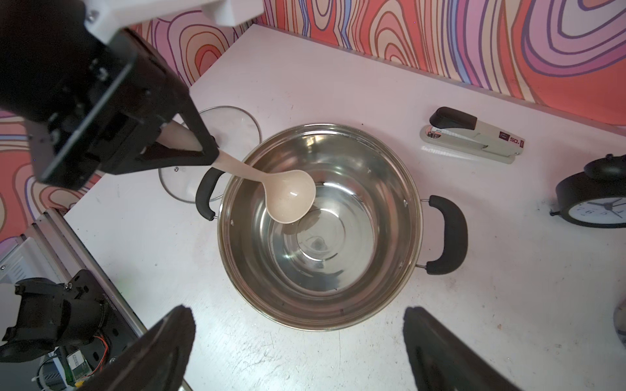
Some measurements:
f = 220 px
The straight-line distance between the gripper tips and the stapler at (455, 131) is forty-two centimetres.
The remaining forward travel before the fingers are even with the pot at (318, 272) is twenty-one centimetres.
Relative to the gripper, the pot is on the right.
